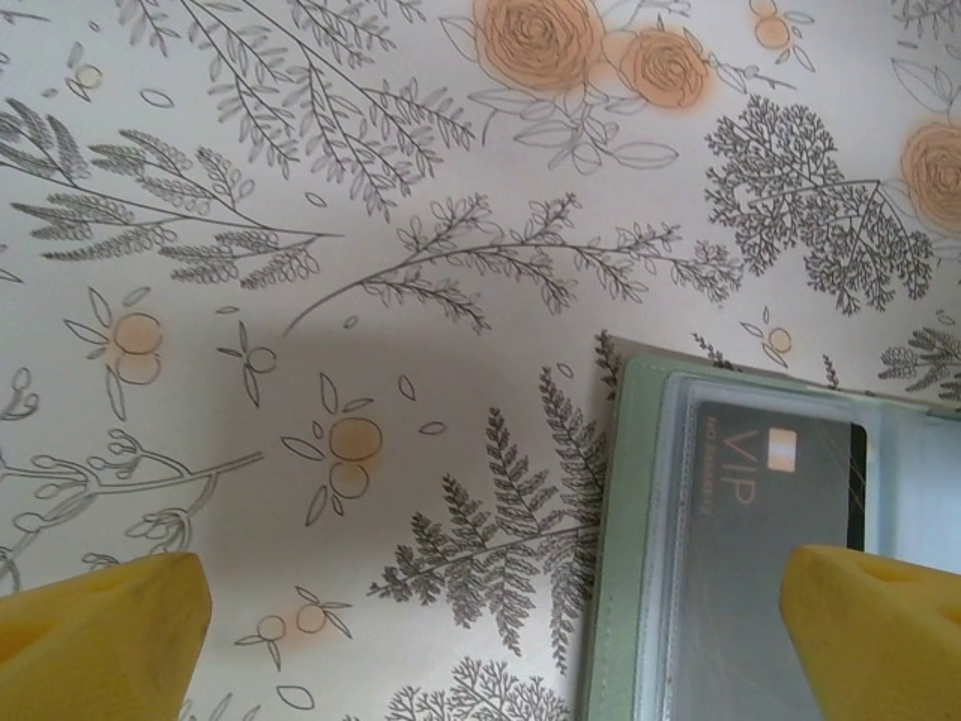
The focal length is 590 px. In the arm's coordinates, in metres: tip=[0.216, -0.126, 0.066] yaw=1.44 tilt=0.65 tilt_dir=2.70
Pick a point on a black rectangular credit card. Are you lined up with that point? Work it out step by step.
Black rectangular credit card: pixel (775, 476)
Going straight down, the gripper lands at: (446, 534)
Error right in the image: about 0.087 m
Error up in the image: about 0.012 m
Image right, in the arm's axes = (cos(yaw), sin(yaw)) = (cos(1.44), sin(1.44)) = (0.130, 0.991)
Image up, in the arm's axes = (-sin(yaw), cos(yaw)) = (-0.991, 0.130)
Move = error right * image right + error up * image up = 0.087 * (0.130, 0.991) + 0.012 * (-0.991, 0.130) = (-0.001, 0.088) m
New position = tip + move = (0.216, -0.126) + (-0.001, 0.088) = (0.215, -0.038) m
Distance to move = sqrt((-0.001)^2 + 0.088^2) = 0.088 m
Lined up (within 0.02 m)? 0.088 >= 0.02, so no
